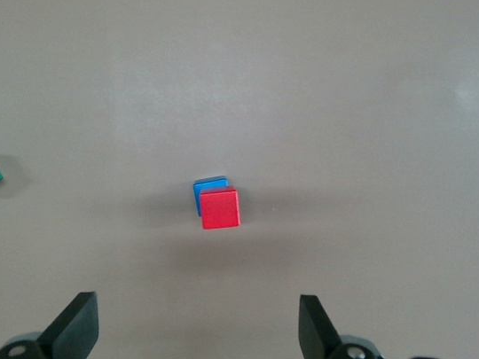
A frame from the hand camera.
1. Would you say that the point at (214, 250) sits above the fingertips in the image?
Yes.
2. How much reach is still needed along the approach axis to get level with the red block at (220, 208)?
28.3 centimeters.
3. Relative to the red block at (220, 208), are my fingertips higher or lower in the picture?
Lower.
